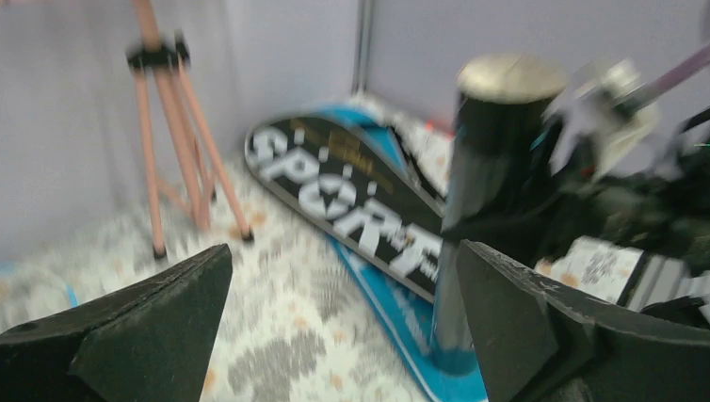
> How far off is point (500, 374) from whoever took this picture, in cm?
10.8
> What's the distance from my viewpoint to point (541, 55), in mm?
729
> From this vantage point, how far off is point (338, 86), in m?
1.008
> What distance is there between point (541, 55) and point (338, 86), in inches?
18.5
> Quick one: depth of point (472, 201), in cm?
32.8
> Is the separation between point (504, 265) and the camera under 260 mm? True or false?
true
